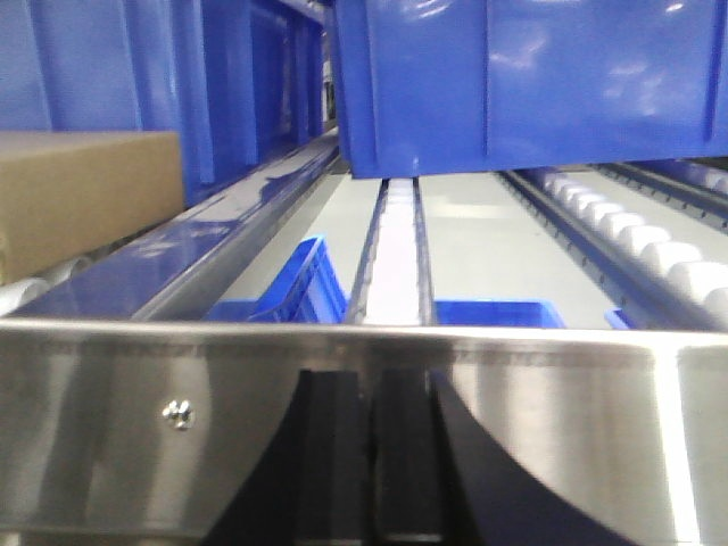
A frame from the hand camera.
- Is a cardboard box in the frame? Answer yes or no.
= Yes
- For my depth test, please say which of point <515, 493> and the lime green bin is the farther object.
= No lime green bin visible
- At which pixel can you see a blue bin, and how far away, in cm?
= <535, 81>, 51.1 centimeters
